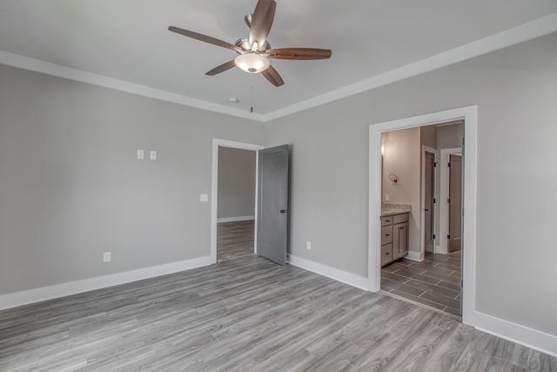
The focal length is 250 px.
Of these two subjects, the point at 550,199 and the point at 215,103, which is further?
the point at 215,103

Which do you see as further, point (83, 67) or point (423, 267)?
point (423, 267)

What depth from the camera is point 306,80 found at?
3371 mm

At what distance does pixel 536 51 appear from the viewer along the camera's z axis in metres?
2.15

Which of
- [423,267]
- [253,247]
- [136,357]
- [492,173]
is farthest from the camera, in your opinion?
[253,247]

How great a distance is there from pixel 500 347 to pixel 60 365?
3578 millimetres

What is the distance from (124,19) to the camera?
2.16 m

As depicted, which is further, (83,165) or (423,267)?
(423,267)

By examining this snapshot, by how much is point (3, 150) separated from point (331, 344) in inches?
155

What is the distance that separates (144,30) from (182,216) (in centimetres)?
258

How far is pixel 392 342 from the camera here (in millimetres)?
2211

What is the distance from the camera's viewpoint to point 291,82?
3.43 m

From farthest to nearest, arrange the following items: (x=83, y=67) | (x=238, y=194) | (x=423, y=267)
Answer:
1. (x=238, y=194)
2. (x=423, y=267)
3. (x=83, y=67)

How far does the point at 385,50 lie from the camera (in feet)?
8.59

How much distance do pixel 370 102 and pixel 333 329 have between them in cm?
275

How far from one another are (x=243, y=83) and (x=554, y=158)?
3.34 meters

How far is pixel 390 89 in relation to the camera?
312 cm

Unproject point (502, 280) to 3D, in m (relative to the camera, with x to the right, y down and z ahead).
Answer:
(2.06, 0.86, 2.29)

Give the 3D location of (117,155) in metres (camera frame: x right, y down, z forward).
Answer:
(-2.21, -0.42, 3.41)

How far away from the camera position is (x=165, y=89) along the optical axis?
3.74 meters

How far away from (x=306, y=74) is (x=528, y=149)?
2355mm

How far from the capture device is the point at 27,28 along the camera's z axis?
2.31m

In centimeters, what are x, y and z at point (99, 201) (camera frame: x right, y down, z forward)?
(-236, 21, 328)
